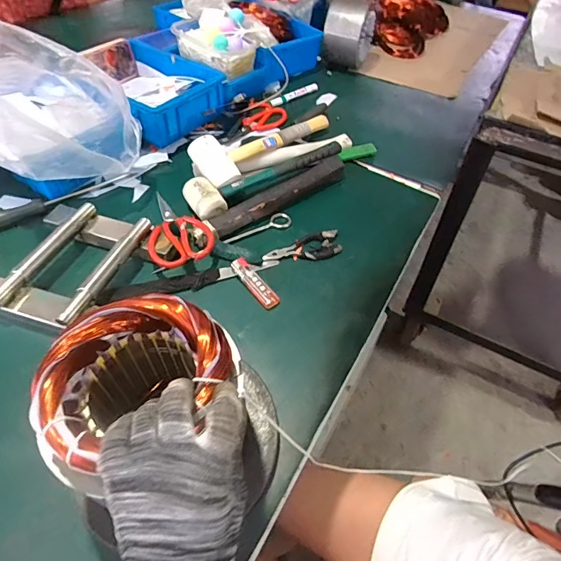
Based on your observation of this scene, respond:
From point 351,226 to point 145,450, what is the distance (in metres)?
0.451

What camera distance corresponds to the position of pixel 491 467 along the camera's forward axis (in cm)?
110.1

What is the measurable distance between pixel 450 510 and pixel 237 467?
1.228ft

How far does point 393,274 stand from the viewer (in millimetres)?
591

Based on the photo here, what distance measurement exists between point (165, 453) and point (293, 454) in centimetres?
21.3

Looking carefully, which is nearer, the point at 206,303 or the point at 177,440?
the point at 177,440

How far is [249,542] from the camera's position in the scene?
38.9 cm

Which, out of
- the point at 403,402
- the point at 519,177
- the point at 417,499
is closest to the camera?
the point at 417,499

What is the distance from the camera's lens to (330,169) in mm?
669

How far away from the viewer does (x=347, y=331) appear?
0.515 m

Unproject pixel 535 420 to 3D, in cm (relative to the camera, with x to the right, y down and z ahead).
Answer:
(75.3, 41.0, 116.9)

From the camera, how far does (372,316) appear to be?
53.5 cm

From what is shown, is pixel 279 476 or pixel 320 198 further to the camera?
pixel 320 198

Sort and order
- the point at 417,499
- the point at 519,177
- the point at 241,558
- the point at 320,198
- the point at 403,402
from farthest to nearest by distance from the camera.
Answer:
1. the point at 519,177
2. the point at 403,402
3. the point at 320,198
4. the point at 417,499
5. the point at 241,558

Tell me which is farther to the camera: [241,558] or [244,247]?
[244,247]

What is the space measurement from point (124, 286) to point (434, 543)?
1.629ft

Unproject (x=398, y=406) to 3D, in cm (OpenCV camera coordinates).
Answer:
(34.8, 36.3, 118.6)

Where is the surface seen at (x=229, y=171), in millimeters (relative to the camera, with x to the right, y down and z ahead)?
(-81, -178, 644)

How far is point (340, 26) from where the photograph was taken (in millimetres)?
873

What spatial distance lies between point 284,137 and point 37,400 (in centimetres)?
57.4

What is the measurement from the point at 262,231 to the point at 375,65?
67.6 centimetres

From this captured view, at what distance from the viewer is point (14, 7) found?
3.312 ft

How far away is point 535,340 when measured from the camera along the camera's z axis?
1283 millimetres
